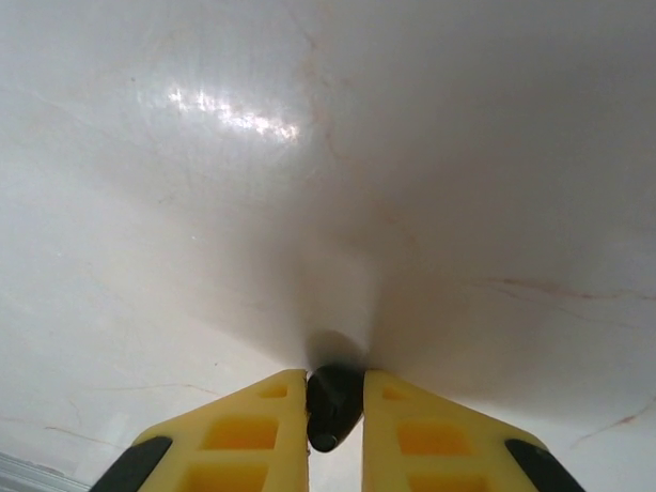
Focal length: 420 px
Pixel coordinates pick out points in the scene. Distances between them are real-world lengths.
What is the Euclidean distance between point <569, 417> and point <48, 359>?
5.6in
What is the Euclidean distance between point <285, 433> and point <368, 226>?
1.4in
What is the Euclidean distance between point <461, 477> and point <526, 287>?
1.2in
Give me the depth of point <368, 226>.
2.6in
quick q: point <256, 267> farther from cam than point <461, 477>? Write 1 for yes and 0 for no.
1
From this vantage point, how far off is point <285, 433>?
2.6in
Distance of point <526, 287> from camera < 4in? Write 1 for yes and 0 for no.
1
